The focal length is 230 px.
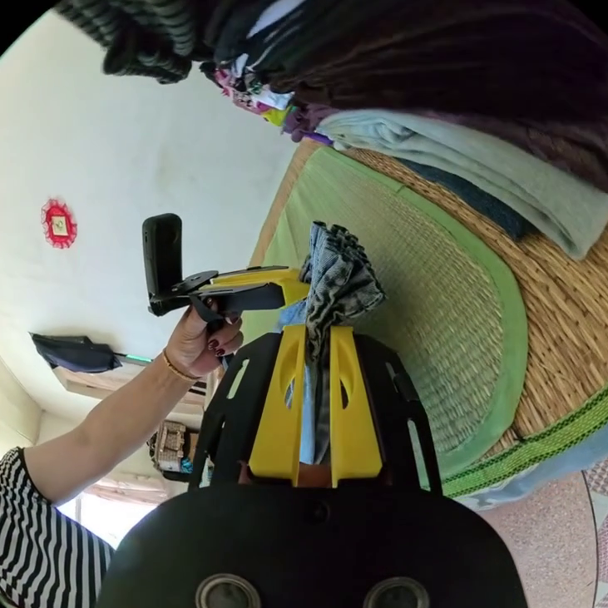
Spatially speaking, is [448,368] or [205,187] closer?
[448,368]

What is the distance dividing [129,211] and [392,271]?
3.729ft

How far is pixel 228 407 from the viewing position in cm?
7.2

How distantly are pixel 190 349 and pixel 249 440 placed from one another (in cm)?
21.2

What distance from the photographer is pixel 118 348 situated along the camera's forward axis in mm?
1453

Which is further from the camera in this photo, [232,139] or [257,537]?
[232,139]

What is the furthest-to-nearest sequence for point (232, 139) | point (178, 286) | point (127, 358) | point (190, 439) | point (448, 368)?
1. point (190, 439)
2. point (127, 358)
3. point (232, 139)
4. point (178, 286)
5. point (448, 368)

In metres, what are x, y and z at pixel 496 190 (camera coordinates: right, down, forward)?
(0.100, -0.064, 0.091)

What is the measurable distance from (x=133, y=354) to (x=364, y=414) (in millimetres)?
2025

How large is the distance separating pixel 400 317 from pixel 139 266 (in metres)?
1.281

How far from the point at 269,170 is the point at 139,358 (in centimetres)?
163.6

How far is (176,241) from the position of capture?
226mm

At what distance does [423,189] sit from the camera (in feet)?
0.613

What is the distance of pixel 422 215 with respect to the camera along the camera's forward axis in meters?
0.178

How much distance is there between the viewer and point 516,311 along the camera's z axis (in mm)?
93

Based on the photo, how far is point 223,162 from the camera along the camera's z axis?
0.812 meters

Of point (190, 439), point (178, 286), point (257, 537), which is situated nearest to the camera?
point (257, 537)

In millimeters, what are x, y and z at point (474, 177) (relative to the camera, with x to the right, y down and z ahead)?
(96, -76, 102)

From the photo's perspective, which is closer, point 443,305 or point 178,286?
point 443,305

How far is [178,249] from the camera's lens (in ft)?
0.762

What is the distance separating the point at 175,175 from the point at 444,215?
1.011 metres

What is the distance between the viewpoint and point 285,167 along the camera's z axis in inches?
34.14

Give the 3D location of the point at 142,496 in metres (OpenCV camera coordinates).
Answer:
(-2.067, 2.271, 1.843)
